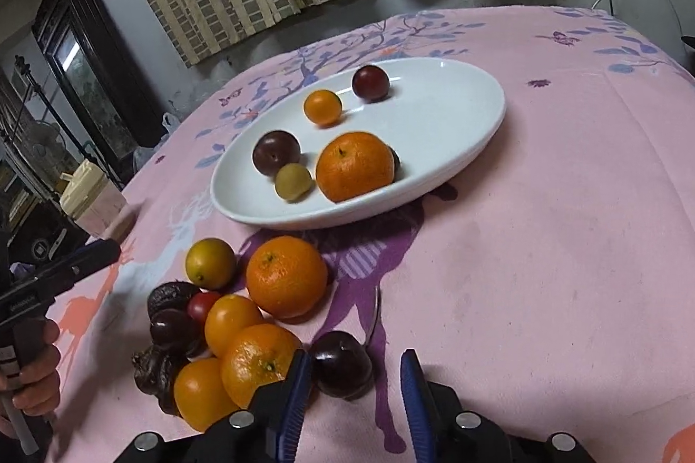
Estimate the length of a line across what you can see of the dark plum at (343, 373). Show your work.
Actual size ≈ 3.1 cm
Opposite edges: (335, 330), (348, 399)
Size in the image = √((348 − 335)² + (399 − 330)²) = 70 px
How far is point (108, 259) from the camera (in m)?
0.182
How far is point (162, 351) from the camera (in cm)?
17.3
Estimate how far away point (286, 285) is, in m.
0.161
